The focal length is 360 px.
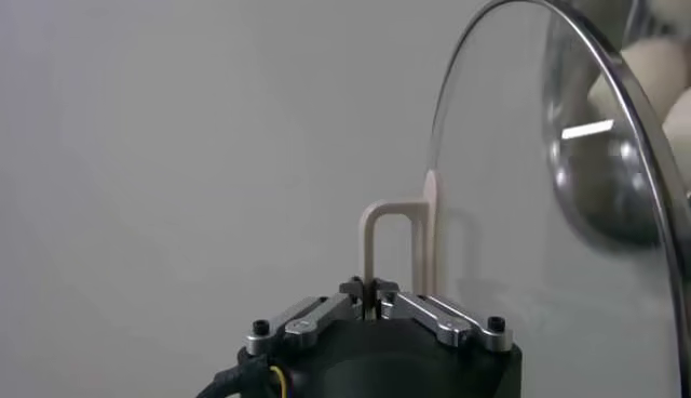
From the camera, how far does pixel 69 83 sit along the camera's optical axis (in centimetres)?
72.6

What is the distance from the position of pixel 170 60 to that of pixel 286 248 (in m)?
0.432

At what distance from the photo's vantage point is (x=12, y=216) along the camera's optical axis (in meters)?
0.734

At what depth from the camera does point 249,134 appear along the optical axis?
641 millimetres

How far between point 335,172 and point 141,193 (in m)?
0.378

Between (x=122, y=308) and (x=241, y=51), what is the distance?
529 mm

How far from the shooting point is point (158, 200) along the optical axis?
26.16 inches

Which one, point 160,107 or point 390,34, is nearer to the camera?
point 390,34

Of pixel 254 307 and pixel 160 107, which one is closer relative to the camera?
pixel 254 307

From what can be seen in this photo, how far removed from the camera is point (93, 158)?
0.703m

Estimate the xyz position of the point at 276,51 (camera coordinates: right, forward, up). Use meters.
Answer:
(-0.125, 0.643, 0.277)

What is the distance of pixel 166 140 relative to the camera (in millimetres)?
673

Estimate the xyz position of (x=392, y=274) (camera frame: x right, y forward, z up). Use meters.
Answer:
(0.077, 0.590, -0.114)

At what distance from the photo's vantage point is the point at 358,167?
1.959 ft

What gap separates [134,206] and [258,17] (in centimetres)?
42.4

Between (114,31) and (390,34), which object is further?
(114,31)

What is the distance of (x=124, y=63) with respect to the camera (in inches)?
27.69
